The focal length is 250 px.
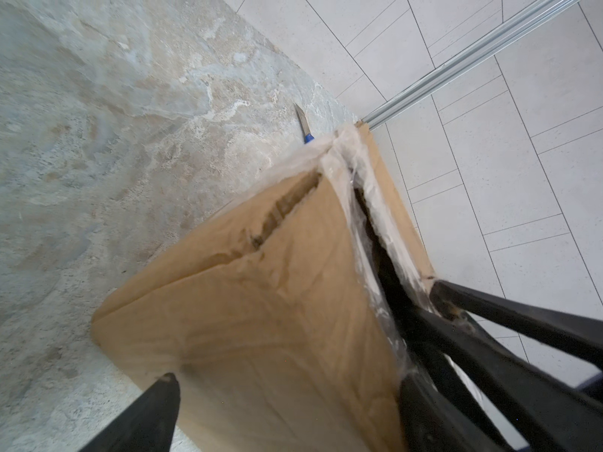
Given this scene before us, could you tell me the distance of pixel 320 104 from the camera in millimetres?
544

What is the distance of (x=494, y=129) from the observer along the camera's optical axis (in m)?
0.61

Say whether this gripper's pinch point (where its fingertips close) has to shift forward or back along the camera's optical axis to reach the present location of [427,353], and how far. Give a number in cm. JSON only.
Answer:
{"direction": "forward", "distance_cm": 2.9}

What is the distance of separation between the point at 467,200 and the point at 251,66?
557 mm

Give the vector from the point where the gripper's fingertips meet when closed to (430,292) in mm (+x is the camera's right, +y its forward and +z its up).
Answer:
(74, 45, 23)

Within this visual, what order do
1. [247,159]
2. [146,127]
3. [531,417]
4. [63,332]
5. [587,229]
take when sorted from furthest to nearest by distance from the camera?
[587,229] → [247,159] → [146,127] → [63,332] → [531,417]

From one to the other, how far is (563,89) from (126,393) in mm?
826

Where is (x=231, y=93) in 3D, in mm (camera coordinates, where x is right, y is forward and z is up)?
(-90, 324, 156)

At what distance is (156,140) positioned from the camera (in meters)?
0.22

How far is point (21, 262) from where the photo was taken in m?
0.13

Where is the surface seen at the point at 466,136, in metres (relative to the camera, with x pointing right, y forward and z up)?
(0.395, 0.643, 0.198)

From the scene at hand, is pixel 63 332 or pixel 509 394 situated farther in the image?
pixel 63 332

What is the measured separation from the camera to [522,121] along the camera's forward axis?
1.910 ft

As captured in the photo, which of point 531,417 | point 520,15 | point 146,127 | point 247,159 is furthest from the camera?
point 520,15

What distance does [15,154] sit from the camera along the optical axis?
0.473ft

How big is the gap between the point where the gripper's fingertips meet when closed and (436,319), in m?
0.07

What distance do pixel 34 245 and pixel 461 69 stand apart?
82.3 centimetres

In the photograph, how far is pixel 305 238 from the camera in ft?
0.23

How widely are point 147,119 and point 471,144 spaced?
68.6 cm

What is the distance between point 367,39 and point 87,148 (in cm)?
55.4

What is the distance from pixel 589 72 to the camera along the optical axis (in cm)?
53.1

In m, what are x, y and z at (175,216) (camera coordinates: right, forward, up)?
(-0.108, 0.211, 0.008)

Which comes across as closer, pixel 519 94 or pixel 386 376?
pixel 386 376

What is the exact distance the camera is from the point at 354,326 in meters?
0.08

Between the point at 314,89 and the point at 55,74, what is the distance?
0.45m

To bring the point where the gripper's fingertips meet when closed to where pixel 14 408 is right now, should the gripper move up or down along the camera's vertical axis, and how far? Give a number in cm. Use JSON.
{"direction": "down", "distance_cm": 2.8}
